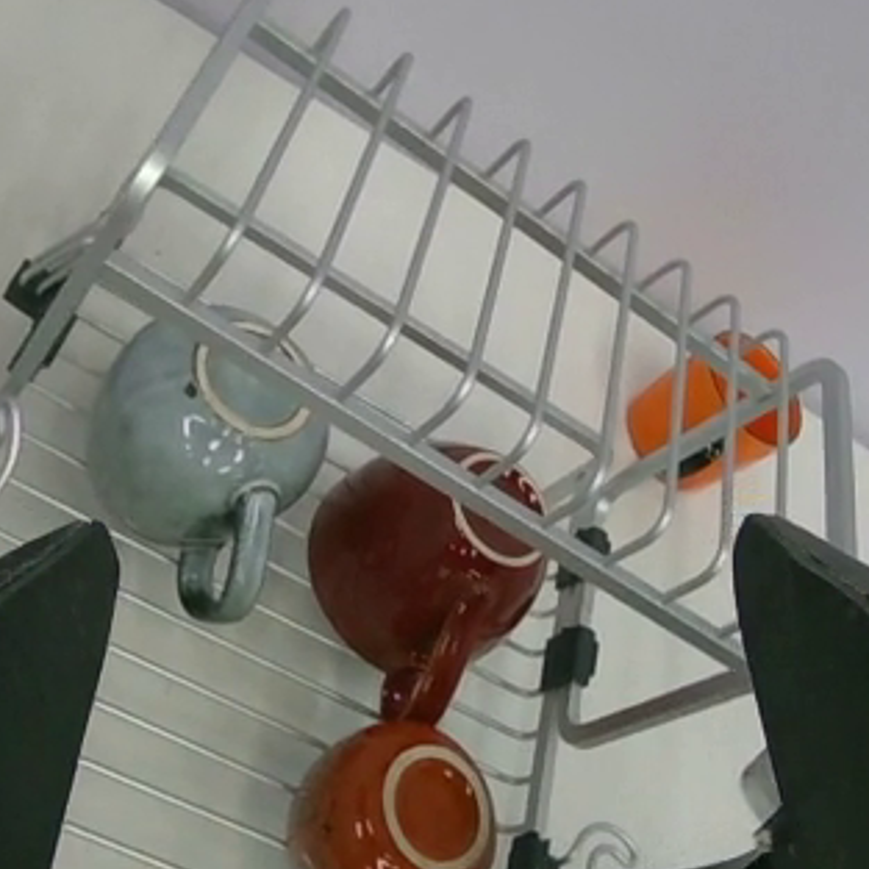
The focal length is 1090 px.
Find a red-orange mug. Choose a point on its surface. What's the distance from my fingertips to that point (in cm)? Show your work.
Where the fingertips would meet: pixel (420, 547), depth ~ 14.9 cm
Red-orange mug: pixel (390, 814), depth ~ 41.1 cm
Ahead = object depth - fingertip depth = 41.1 - 14.9 = 26.2 cm
Right of the fingertips ~ -1.0 cm
Down from the fingertips ~ 13.6 cm
Distance = sqrt(ahead**2 + right**2 + down**2) = sqrt(26.2**2 + (-1.0)**2 + 13.6**2) = 29.5 cm
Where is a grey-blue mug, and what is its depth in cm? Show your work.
Pixel: (206, 445)
Edges: (92, 424), (278, 513)
Apparent size = sqrt((278 - 92)**2 + (513 - 424)**2) = 206 px
True size ~ 8.3 cm
Depth = focal length * true size / apparent size = 1090 * 8.3 / 206 = 43.9 cm
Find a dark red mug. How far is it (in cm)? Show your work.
Pixel: (420, 584)
Edges: (308, 539), (485, 649)
Apparent size = sqrt((485 - 308)**2 + (649 - 539)**2) = 208 px
True size ~ 9.8 cm
Depth = focal length * true size / apparent size = 1090 * 9.8 / 208 = 51.4 cm
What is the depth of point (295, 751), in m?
0.513
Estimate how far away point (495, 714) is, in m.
0.590
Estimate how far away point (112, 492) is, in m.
0.444
